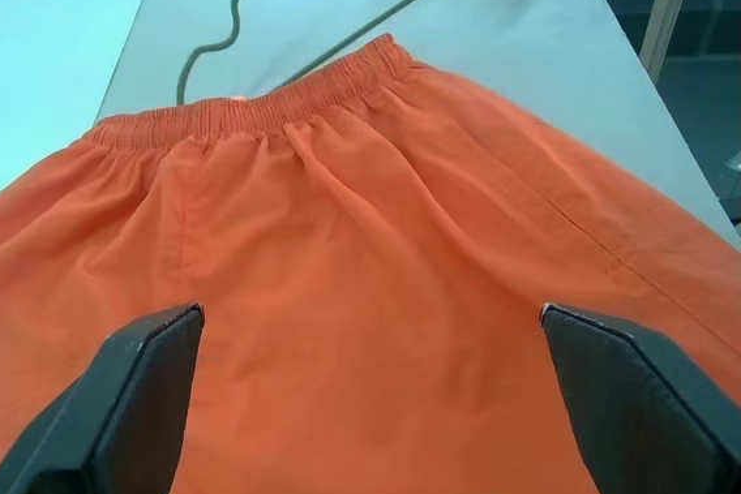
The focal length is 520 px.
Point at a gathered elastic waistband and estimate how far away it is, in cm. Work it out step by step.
Pixel: (206, 119)
Edge pixels: (118, 146), (411, 58)
Size in the image = sqrt((411 - 118)^2 + (146 - 58)^2) = 306 px
True size ≈ 19.8 cm
Distance from the camera = focal length * true size / size in the image = 520 * 19.8 / 306 = 33.6 cm
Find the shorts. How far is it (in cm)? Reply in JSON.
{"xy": [371, 223], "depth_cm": 25.6}
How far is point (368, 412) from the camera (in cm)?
21.3
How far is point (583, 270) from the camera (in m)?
0.214
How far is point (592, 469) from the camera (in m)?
0.087
